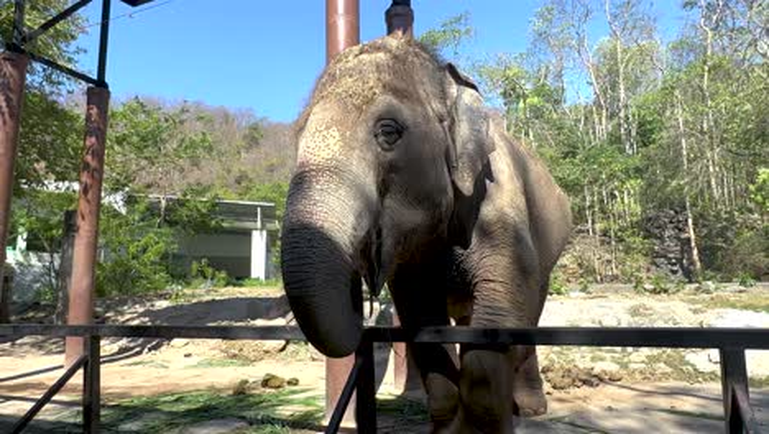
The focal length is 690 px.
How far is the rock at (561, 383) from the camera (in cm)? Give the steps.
Endpoints: (546, 382), (573, 381)
True size ≈ 20.6 cm
Apparent size = √((573 − 546)² + (382 − 381)²) = 27 px
Depth = focal length × true size / apparent size = 690 × 20.6 / 27 = 526.4 cm
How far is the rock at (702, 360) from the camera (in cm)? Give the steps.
Endpoints: (685, 358), (719, 358)
True size ≈ 30.4 cm
Apparent size = 719 − 685 = 34 px
Depth = focal length × true size / apparent size = 690 × 30.4 / 34 = 616.9 cm
